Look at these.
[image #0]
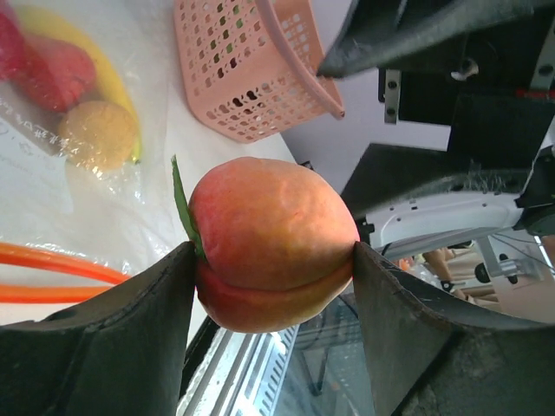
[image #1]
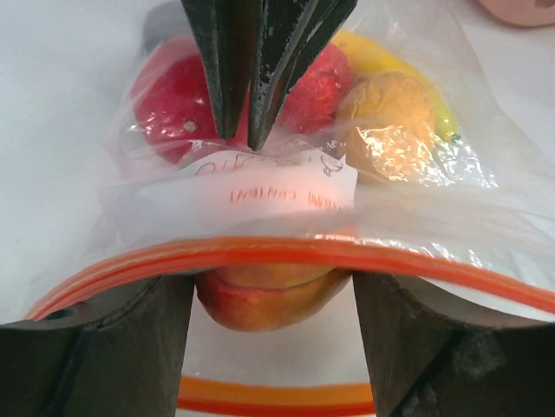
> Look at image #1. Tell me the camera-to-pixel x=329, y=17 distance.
approximately 13 cm
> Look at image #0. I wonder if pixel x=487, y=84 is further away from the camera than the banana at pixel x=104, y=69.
no
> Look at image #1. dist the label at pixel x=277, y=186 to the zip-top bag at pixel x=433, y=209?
approximately 11 cm
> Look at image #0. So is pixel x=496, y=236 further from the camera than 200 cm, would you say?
no
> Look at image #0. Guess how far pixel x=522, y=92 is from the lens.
approximately 19 cm
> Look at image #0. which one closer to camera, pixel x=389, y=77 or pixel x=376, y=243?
pixel x=389, y=77
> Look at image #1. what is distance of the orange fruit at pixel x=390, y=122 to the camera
approximately 18 cm
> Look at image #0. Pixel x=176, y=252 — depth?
approximately 13 cm
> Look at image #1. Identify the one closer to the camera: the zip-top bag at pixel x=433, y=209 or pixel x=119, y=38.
the zip-top bag at pixel x=433, y=209
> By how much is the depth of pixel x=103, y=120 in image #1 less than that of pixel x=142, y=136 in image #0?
13 cm
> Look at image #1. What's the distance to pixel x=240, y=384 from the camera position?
approximately 16 cm
